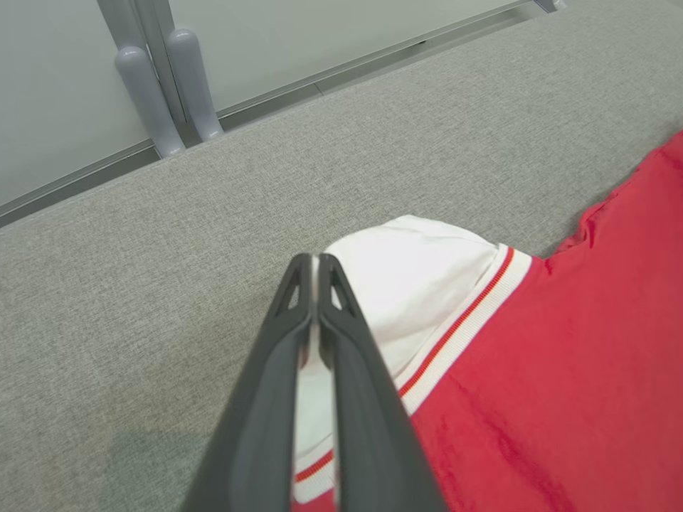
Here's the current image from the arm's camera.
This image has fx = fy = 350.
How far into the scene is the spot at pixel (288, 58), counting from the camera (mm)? Its depth is about 562 mm.
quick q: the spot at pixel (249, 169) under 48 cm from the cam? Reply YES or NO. YES
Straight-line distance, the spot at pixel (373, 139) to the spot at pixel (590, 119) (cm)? They're about 18.7 cm apart.
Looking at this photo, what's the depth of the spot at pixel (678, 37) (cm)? The spot at pixel (678, 37) sits about 39.6 cm away.
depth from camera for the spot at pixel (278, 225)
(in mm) It's about 203 mm away.
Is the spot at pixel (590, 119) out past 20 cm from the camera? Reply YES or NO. YES
